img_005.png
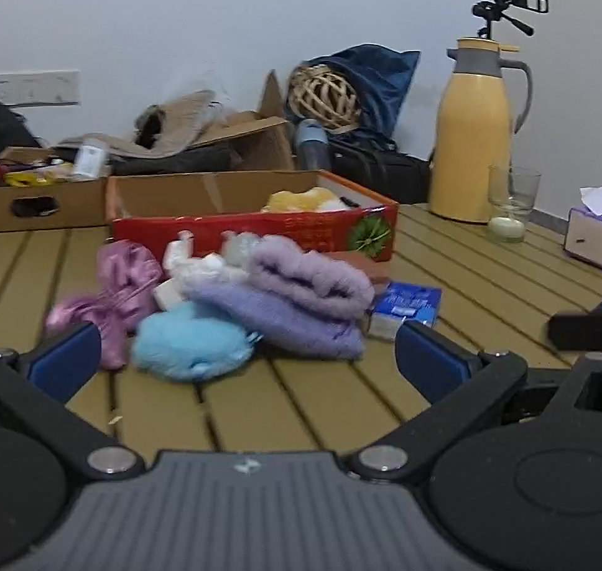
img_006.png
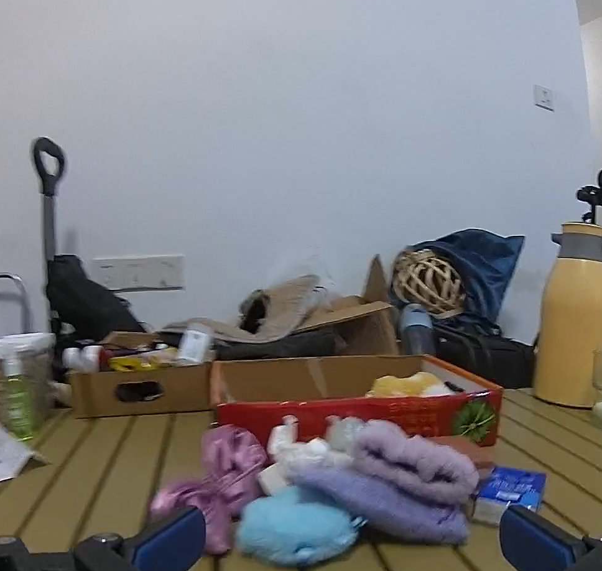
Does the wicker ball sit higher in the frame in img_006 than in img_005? no
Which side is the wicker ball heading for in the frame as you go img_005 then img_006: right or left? right
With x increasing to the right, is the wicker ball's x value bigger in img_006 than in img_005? yes
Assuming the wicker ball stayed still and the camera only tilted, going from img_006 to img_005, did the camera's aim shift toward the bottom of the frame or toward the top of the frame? toward the bottom of the frame
